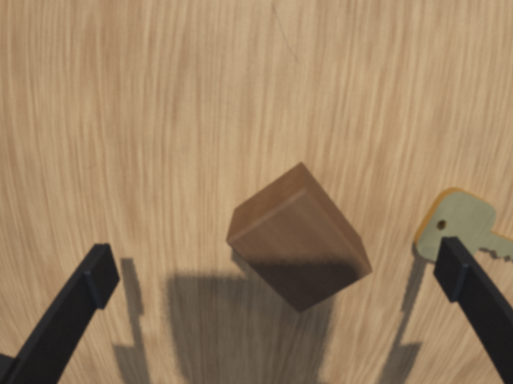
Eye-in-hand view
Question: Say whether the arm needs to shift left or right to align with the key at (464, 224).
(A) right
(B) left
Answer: A

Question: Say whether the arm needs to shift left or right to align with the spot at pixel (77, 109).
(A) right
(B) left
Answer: B

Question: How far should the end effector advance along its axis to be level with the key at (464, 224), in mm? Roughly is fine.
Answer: 9 mm.

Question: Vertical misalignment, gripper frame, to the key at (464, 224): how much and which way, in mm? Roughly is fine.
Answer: 6 mm up.

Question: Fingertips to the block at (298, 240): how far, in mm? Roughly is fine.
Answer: 15 mm.

